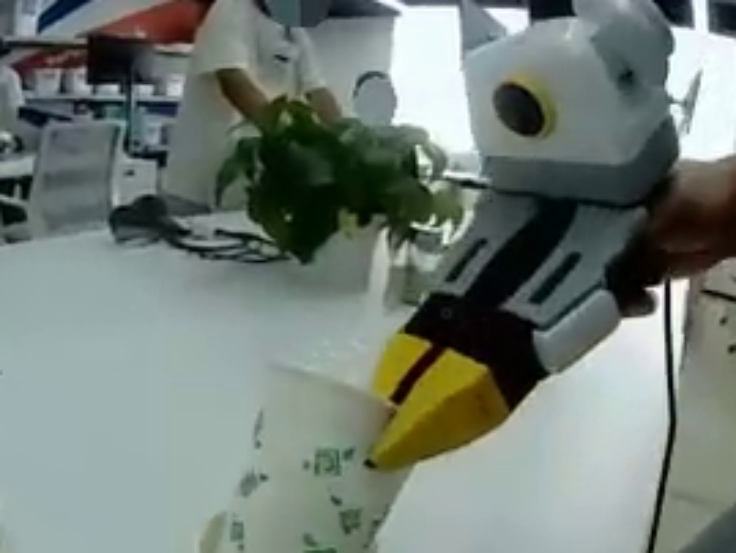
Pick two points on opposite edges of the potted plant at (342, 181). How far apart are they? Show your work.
True size ≈ 29.7 cm
Edge pixels: (263, 118), (408, 235)
Size in pixels = √((408 - 263)² + (235 - 118)²) = 186 px
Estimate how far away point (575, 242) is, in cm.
19.6
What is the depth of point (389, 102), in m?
2.495
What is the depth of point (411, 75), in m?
5.731
